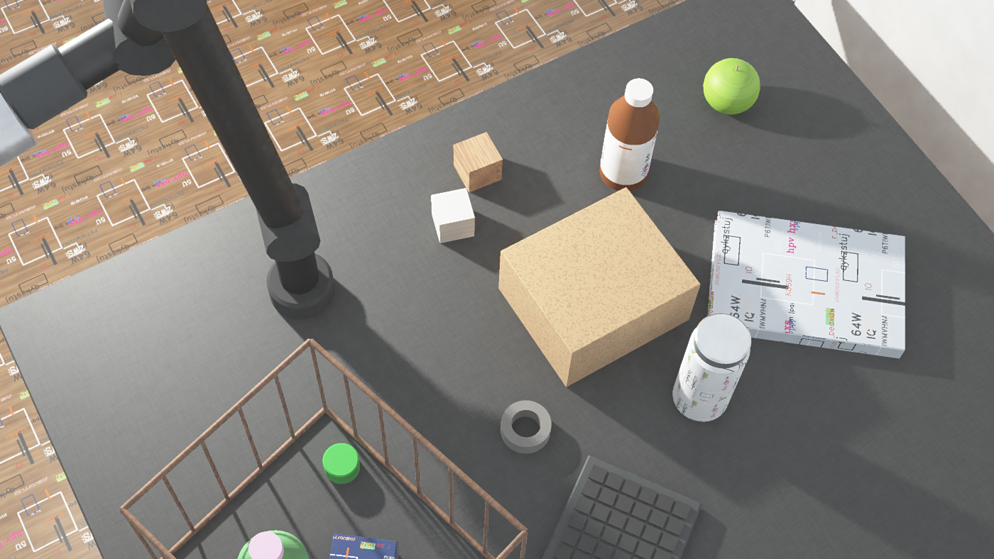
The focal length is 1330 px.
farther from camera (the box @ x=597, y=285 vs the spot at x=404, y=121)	spot at x=404, y=121
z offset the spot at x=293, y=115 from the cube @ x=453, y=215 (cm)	126
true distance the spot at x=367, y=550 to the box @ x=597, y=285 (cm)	37
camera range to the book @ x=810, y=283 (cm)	152
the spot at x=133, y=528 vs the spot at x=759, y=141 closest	spot at x=133, y=528
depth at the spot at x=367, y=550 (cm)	133
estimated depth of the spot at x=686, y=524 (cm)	139
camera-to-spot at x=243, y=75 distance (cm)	284
